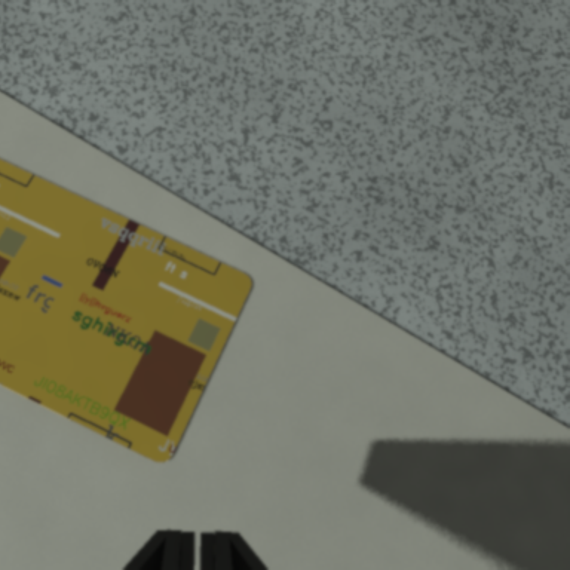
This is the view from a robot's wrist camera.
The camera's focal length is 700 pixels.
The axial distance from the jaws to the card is seven centimetres.
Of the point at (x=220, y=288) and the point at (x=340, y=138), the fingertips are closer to the point at (x=220, y=288).
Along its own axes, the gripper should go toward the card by four centimetres left and three centimetres up.
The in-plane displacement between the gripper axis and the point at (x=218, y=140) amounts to zero centimetres right and seven centimetres up.
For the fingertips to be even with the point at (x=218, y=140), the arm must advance ten centimetres.
